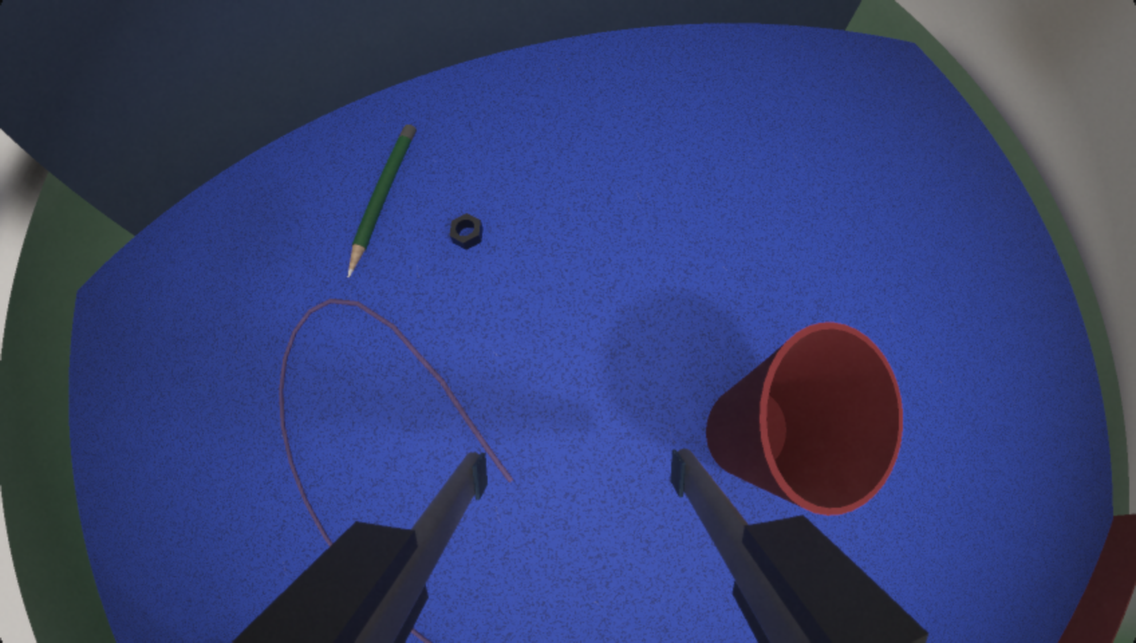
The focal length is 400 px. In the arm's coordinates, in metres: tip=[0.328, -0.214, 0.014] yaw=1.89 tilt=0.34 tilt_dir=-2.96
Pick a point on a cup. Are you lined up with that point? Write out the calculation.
Cup: at (812, 421)
Going straight down, the gripper lands at: (573, 463)
Offset right in the image ≈ 0.133 m
Offset up in the image ≈ 0.014 m
Image right, in the arm's axes = (cos(yaw), sin(yaw)) = (cos(1.89), sin(1.89)) = (-0.314, 0.949)
Image up, in the arm's axes = (-sin(yaw), cos(yaw)) = (-0.949, -0.314)
Move = offset right * image right + offset up * image up = 0.133 * (-0.314, 0.949) + 0.014 * (-0.949, -0.314) = (-0.055, 0.122) m
Target = tip + move = (0.328, -0.214) + (-0.055, 0.122) = (0.273, -0.092) m
Distance to move = sqrt((-0.055)^2 + 0.122^2) = 0.134 m
Lined up (within 0.02 m)? 0.134 >= 0.02, so no
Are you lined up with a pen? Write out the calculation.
Pen: at (379, 196)
Going straight down, the gripper lands at: (573, 463)
Offset right in the image ≈ -0.133 m
Offset up in the image ≈ 0.171 m
Image right, in the arm's axes = (cos(yaw), sin(yaw)) = (cos(1.89), sin(1.89)) = (-0.314, 0.949)
Image up, in the arm's axes = (-sin(yaw), cos(yaw)) = (-0.949, -0.314)
Move = offset right * image right + offset up * image up = -0.133 * (-0.314, 0.949) + 0.171 * (-0.949, -0.314) = (-0.121, -0.180) m
Target = tip + move = (0.328, -0.214) + (-0.121, -0.180) = (0.207, -0.394) m
Distance to move = sqrt((-0.121)^2 + (-0.180)^2) = 0.217 m
Lined up (within 0.02 m)? 0.217 >= 0.02, so no
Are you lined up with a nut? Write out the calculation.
Nut: at (464, 224)
Going straight down, the gripper lands at: (573, 463)
Offset right in the image ≈ -0.069 m
Offset up in the image ≈ 0.147 m
Image right, in the arm's axes = (cos(yaw), sin(yaw)) = (cos(1.89), sin(1.89)) = (-0.314, 0.949)
Image up, in the arm's axes = (-sin(yaw), cos(yaw)) = (-0.949, -0.314)
Move = offset right * image right + offset up * image up = -0.069 * (-0.314, 0.949) + 0.147 * (-0.949, -0.314) = (-0.118, -0.112) m
Target = tip + move = (0.328, -0.214) + (-0.118, -0.112) = (0.210, -0.326) m
Distance to move = sqrt((-0.118)^2 + (-0.112)^2) = 0.163 m
Lined up (within 0.02 m)? 0.163 >= 0.02, so no
